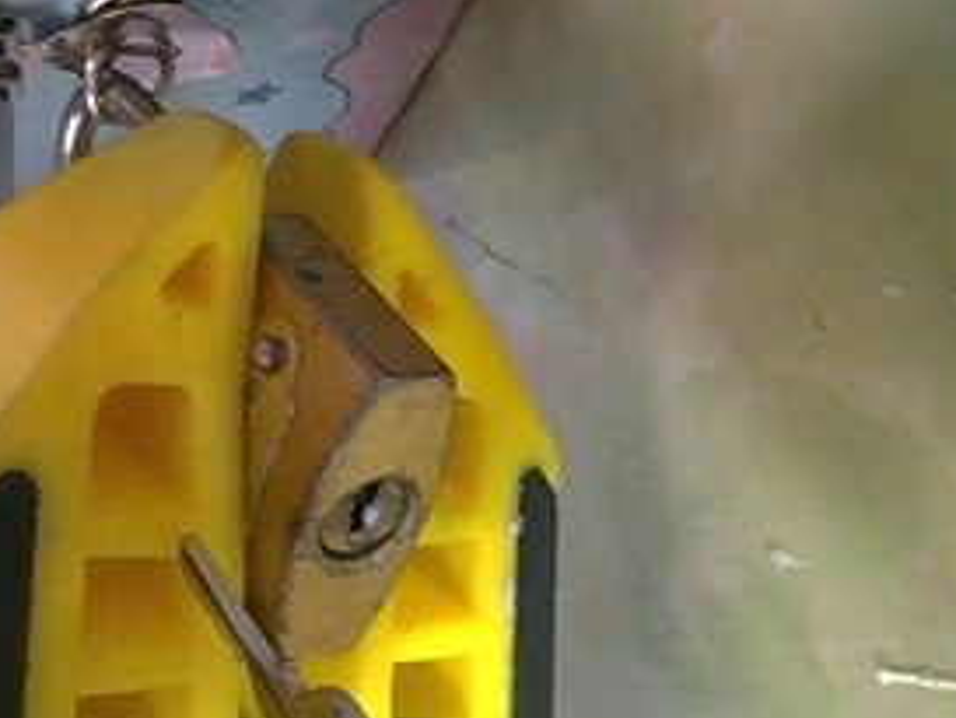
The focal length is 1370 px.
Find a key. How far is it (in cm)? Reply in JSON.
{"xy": [243, 625], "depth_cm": 10.9}
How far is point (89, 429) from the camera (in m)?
0.104
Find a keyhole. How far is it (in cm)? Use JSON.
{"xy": [365, 520], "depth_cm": 11.0}
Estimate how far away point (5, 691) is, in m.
0.100
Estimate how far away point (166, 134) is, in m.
0.120
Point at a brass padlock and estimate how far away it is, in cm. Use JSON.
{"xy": [355, 429], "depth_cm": 10.3}
